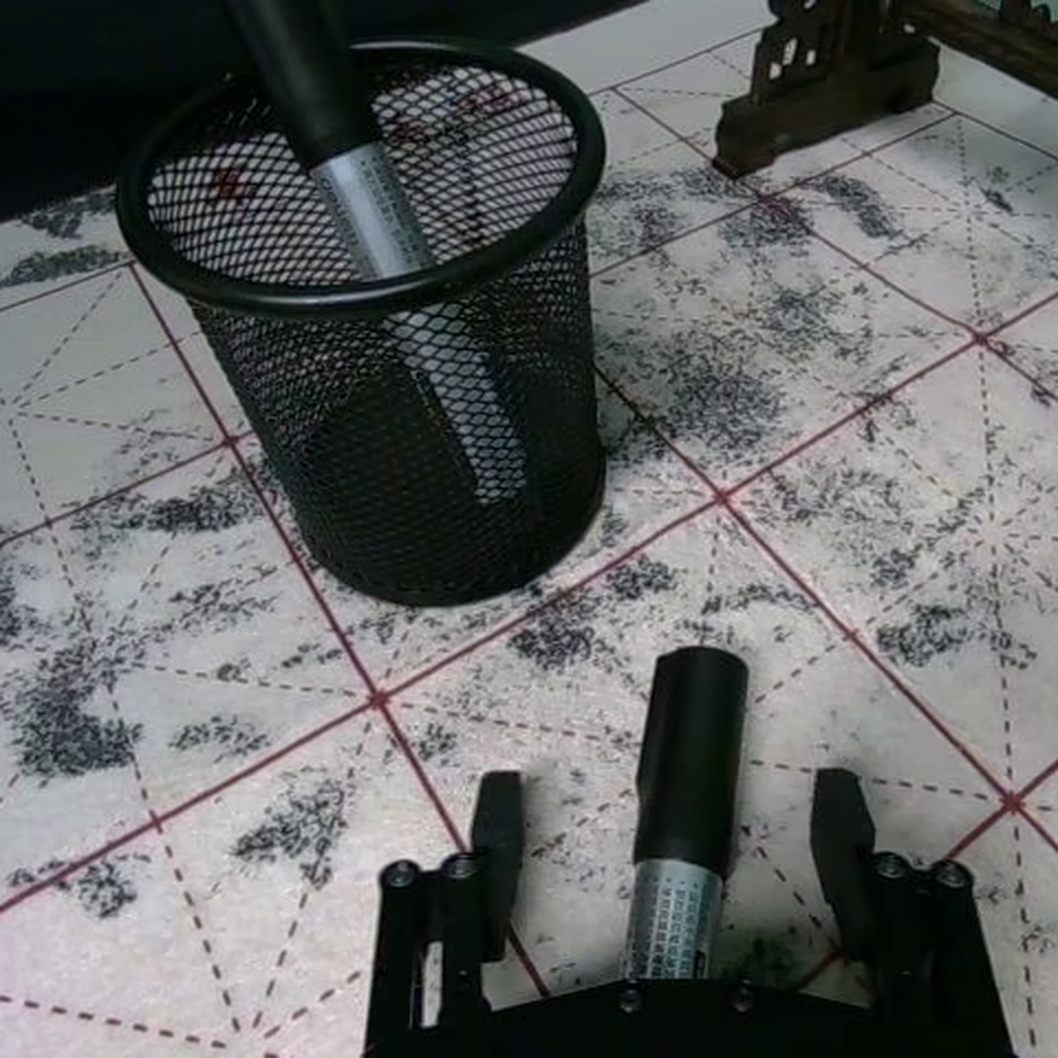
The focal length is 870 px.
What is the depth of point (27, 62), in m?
0.34
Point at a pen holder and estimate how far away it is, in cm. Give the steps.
Location: (404, 391)
Edge pixels: (246, 407), (584, 209)
Size in pixels = √((584 - 246)² + (407 - 209)²) = 392 px
True size ≈ 7.8 cm
Depth = focal length × true size / size in pixels = 870 × 7.8 / 392 = 17.3 cm
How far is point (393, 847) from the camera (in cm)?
18.0
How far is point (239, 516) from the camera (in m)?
0.23
